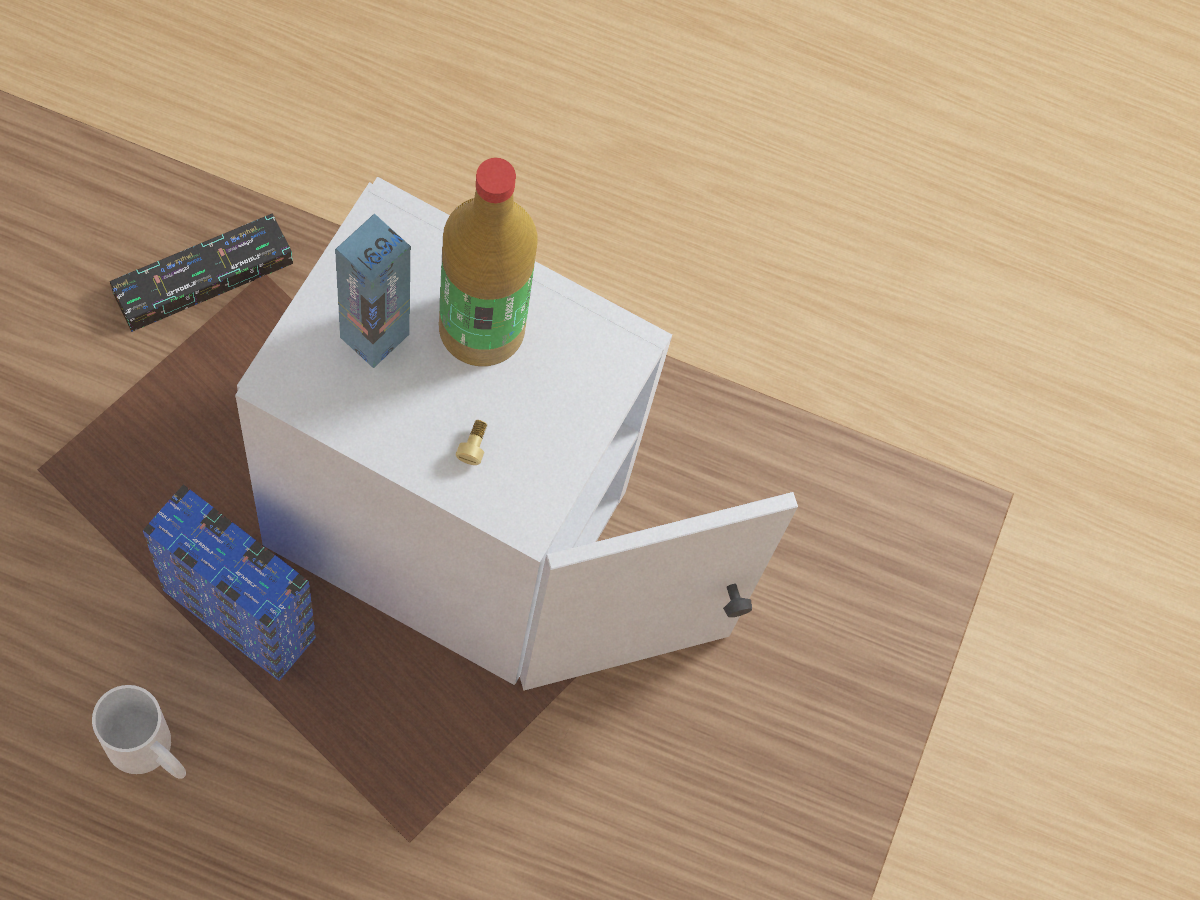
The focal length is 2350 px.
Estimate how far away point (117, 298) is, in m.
2.483
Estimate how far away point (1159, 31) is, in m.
3.652
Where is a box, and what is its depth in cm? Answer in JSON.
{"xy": [231, 582], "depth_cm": 220.4}
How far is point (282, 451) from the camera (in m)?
2.095
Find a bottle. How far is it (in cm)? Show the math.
Position in the image: (487, 270)
Edges: (442, 256), (533, 268)
Size in the image = √((533 - 442)² + (268 - 256)²) = 92 px
True size ≈ 7.3 cm
Distance = focal length · true size / size in the image = 2350 · 7.3 / 92 = 186.5 cm
